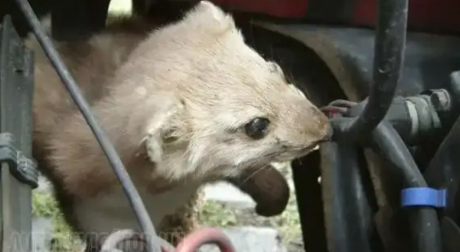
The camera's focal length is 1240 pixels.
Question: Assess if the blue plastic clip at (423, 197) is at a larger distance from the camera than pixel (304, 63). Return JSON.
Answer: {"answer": false}

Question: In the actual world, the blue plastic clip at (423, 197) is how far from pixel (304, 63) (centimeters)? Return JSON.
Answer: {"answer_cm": 17.1}

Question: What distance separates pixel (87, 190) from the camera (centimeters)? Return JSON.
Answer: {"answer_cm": 84.0}

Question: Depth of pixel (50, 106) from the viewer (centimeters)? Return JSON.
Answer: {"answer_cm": 85.4}

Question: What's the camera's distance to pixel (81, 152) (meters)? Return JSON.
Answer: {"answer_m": 0.829}

